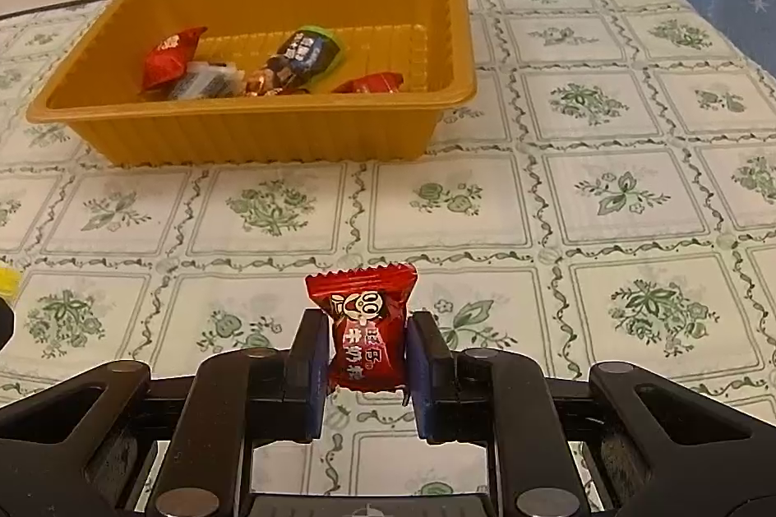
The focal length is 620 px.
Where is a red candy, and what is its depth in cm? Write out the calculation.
Location: (362, 326)
Edges: (360, 268), (375, 392)
Span in pixels = √((375 − 360)² + (392 − 268)²) = 125 px
True span ≈ 3.0 cm
Depth = focal length × true span ÷ span in pixels = 620 × 3.0 ÷ 125 = 14.9 cm
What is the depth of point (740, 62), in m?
0.41
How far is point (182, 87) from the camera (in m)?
0.41
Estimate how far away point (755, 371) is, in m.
0.22
